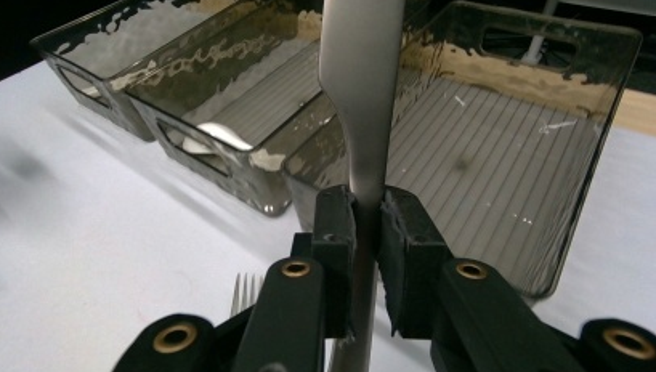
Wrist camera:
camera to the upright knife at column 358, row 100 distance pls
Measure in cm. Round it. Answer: 8cm.
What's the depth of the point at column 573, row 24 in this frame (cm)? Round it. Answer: 28cm.
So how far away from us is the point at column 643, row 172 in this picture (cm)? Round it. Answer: 27cm.
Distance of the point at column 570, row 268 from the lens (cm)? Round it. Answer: 23cm.
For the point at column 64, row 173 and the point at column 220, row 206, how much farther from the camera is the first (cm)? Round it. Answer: 5cm.
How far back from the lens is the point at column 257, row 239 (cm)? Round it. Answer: 27cm.
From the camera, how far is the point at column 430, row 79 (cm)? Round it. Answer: 36cm.
